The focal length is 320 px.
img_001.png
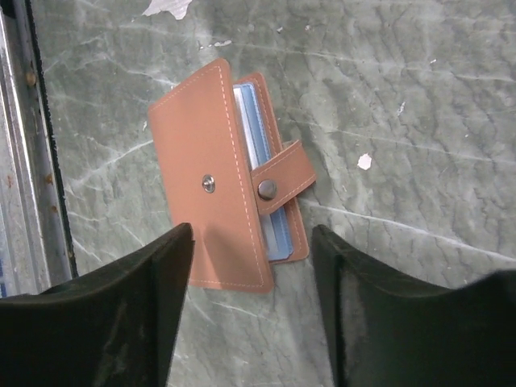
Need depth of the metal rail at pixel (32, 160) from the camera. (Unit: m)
around 0.260 m
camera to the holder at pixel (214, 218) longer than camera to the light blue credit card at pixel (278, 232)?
no
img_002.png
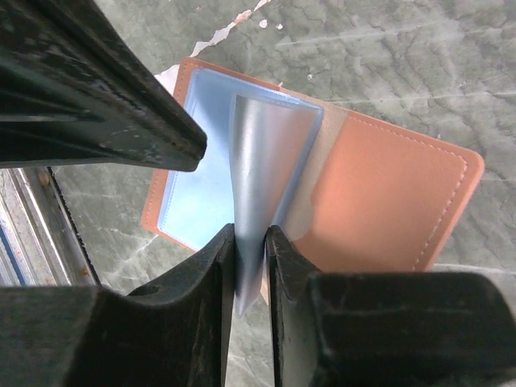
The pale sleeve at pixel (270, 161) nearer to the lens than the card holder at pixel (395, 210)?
yes
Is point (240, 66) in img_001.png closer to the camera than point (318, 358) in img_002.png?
no
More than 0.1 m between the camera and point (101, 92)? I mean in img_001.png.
yes
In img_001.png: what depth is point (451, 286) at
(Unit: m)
around 0.150 m
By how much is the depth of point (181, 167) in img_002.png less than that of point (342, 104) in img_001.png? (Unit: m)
0.050 m
